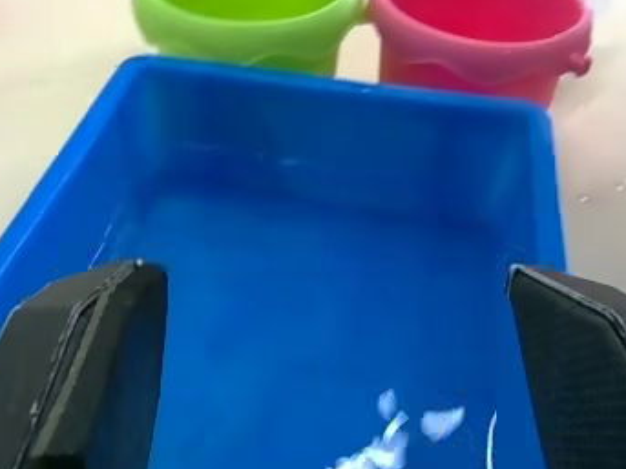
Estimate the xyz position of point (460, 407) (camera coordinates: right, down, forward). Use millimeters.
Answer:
(54, 64, 262)

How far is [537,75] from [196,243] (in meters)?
0.179

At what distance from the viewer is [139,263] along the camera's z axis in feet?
0.281

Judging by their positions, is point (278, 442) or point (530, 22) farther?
point (530, 22)

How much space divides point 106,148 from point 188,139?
48 mm

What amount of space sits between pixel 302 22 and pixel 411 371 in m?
0.182

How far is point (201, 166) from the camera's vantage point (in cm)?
34.9

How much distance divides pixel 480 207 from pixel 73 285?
278 mm

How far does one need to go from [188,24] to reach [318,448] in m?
0.212

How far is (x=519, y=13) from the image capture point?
413mm

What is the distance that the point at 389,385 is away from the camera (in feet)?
0.885

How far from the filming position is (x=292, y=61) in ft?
1.181

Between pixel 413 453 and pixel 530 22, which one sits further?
pixel 530 22

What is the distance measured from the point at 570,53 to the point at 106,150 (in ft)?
0.726

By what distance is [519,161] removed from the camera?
31.3 cm

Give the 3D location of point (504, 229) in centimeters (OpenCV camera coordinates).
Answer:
(8.6, -0.2, 32.5)

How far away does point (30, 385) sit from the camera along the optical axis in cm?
6.2

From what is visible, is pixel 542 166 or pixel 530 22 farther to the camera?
pixel 530 22

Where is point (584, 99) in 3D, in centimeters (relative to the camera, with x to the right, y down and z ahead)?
(17.7, -8.8, 46.7)

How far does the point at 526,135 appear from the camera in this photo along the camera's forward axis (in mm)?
310

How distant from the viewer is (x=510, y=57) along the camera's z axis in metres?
0.331
